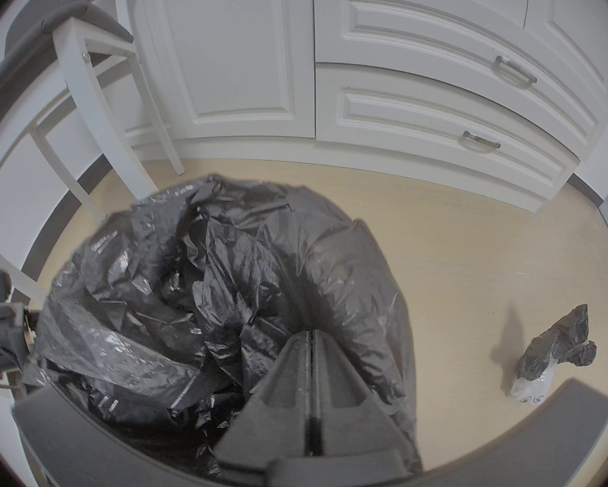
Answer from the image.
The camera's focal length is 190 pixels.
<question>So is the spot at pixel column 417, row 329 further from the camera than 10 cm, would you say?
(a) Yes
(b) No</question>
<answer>(a)</answer>
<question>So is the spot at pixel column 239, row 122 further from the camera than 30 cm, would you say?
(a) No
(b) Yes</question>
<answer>(b)</answer>
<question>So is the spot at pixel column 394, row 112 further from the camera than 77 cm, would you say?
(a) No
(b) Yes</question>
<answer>(a)</answer>
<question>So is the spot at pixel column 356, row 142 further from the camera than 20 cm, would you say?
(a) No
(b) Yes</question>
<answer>(b)</answer>
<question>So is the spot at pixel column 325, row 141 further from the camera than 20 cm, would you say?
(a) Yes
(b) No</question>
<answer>(a)</answer>
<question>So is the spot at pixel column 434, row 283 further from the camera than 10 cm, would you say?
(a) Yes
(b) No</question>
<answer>(a)</answer>
